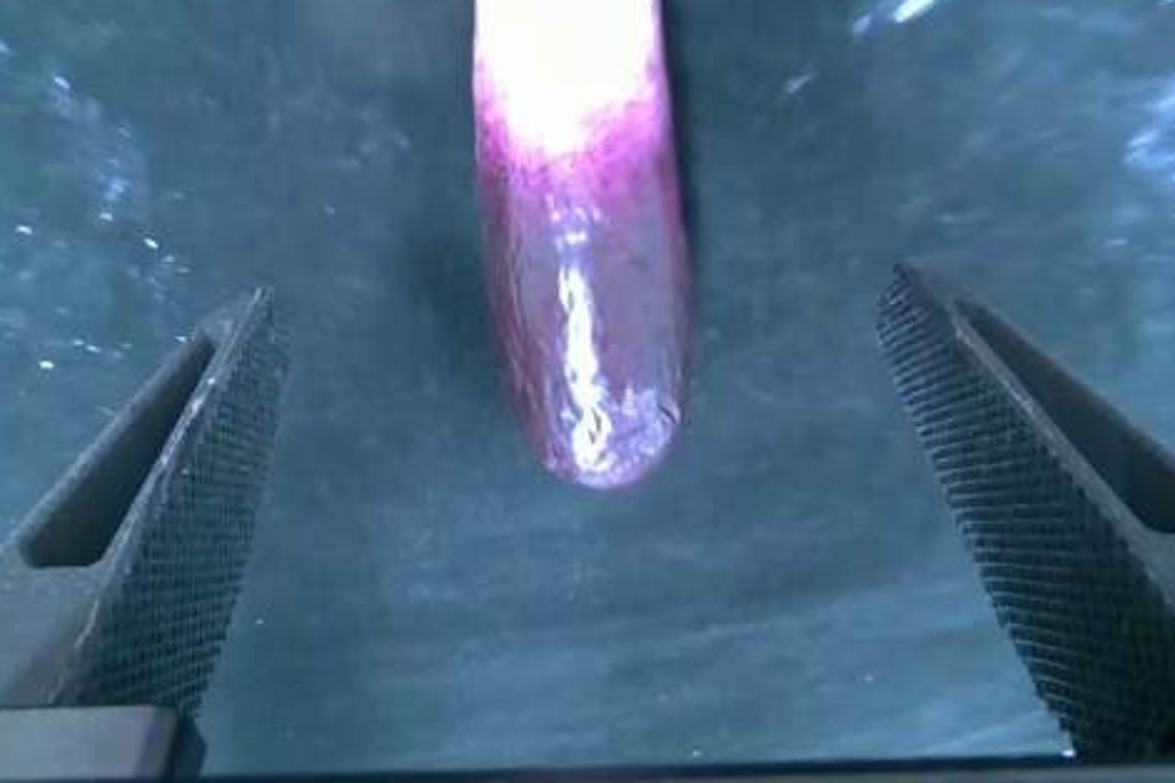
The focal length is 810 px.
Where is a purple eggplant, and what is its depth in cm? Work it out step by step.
Pixel: (585, 258)
Edges: (479, 193), (678, 175)
Span in the image = sqrt((678 - 479)^2 + (193 - 175)^2) = 200 px
Real span: about 3.8 cm
Depth = focal length * real span / span in the image = 810 * 3.8 / 200 = 15.4 cm
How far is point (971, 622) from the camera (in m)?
0.305
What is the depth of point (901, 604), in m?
0.294
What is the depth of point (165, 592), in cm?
8.4
